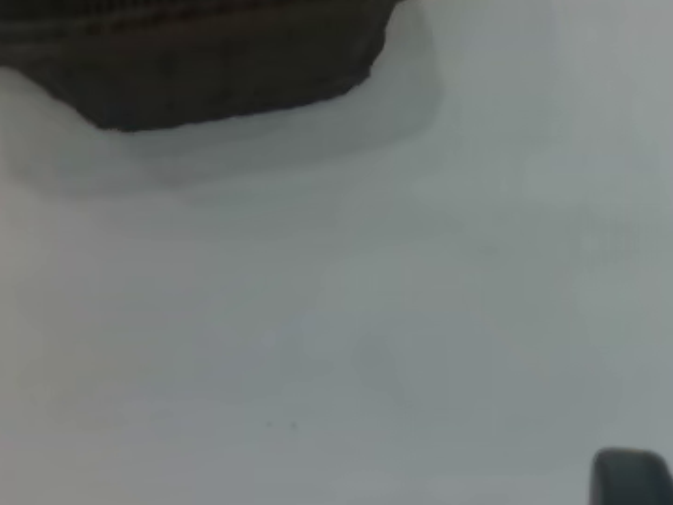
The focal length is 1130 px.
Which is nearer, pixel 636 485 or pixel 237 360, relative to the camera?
pixel 636 485

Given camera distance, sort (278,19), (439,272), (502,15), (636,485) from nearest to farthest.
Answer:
(636,485), (278,19), (439,272), (502,15)

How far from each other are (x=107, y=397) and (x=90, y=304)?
0.142 ft

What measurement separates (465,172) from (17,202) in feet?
0.649

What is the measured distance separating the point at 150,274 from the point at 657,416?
22.0cm

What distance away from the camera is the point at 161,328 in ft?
1.566

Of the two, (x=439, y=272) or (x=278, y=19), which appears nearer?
(x=278, y=19)

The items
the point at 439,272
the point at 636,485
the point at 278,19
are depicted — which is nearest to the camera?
the point at 636,485

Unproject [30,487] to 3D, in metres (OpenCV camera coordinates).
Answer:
(-0.115, 0.089, 0.443)

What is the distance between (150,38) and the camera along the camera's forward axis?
0.424m

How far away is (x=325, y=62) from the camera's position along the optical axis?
485 millimetres

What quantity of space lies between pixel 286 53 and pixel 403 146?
0.086 metres

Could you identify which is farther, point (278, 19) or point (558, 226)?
point (558, 226)

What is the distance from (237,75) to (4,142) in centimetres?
12.0

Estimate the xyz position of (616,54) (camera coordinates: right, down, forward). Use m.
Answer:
(0.138, -0.098, 0.553)

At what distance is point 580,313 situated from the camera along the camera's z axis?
1.572ft

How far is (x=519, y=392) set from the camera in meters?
0.461

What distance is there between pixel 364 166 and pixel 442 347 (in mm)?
98

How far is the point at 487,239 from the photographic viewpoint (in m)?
0.498

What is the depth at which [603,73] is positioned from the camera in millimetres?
547

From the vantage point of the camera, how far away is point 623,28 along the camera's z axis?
0.562 m

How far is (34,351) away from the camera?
0.472 meters

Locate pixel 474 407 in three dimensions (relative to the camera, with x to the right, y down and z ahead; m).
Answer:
(0.056, 0.063, 0.457)
